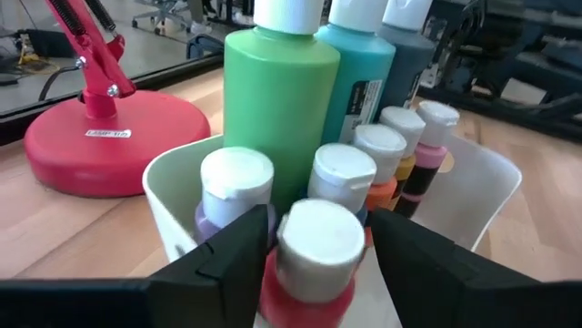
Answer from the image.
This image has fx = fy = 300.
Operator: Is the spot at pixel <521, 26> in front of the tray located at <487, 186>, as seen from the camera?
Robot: no
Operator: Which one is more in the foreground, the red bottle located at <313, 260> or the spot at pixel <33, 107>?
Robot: Closer: the red bottle located at <313, 260>
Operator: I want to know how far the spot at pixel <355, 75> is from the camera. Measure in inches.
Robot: Depth: 5.6in.
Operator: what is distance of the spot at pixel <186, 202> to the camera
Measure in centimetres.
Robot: I'd say 15.3cm.
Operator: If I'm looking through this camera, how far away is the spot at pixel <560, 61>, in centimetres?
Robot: 61.4cm.
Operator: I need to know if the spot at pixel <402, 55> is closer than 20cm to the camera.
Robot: yes
